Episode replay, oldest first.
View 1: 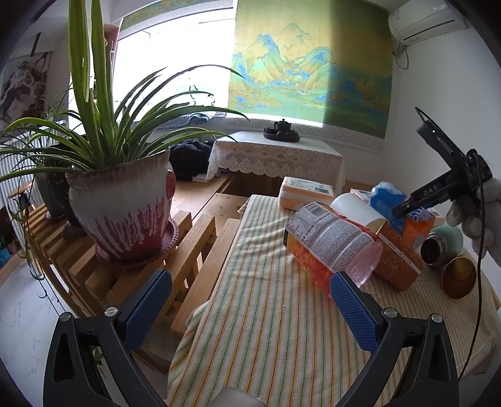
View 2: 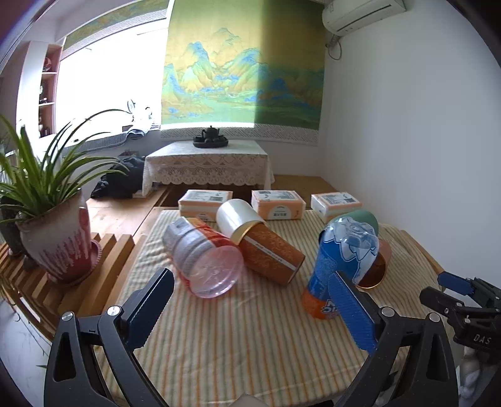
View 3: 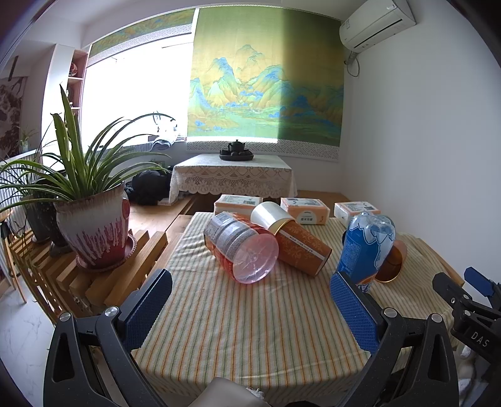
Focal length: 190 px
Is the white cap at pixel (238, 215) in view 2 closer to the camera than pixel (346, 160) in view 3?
Yes

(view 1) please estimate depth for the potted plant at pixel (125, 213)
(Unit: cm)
Approx. 17.4 cm

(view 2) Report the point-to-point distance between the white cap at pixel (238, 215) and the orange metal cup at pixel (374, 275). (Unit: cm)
Approx. 25.0 cm

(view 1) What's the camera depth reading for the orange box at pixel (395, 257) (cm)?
Approx. 18.4 cm

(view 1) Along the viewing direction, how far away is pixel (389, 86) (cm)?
Approx. 109.4 cm

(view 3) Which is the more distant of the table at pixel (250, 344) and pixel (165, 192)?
Pixel (165, 192)

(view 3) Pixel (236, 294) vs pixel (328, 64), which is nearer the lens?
Pixel (236, 294)

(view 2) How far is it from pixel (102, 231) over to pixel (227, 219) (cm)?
Approx. 89.1 cm

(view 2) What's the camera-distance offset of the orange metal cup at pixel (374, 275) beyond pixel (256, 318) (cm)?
Approx. 4.7 cm

